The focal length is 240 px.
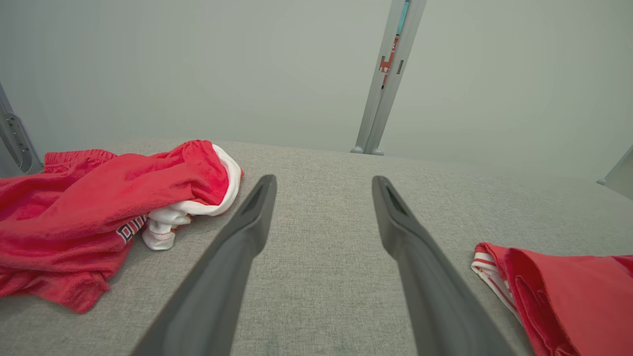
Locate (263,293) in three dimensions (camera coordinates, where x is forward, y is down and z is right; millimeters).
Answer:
(184, 95, -42)

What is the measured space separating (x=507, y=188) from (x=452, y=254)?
0.789 ft

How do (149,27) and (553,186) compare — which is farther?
(149,27)

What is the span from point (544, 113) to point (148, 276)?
3.345ft

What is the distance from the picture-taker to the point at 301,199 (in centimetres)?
28.1

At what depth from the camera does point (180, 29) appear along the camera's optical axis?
542mm

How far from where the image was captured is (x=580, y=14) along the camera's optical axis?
0.57m

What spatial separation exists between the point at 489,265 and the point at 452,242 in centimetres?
4.0

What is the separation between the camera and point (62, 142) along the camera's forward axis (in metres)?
0.66

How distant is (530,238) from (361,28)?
0.53 meters

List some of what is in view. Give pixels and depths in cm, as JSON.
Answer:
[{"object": "grey upright post", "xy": [379, 79], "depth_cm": 63.6}]

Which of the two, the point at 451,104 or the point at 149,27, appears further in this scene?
the point at 451,104

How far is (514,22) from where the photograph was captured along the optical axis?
1.892ft

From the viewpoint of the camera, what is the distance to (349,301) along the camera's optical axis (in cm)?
18.9

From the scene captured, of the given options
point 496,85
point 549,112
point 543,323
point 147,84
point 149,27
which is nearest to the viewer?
point 543,323

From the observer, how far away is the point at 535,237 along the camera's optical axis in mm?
287

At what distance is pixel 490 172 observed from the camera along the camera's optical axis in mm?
451

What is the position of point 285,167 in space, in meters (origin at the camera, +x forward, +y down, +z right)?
(0.341, -0.005, -0.045)
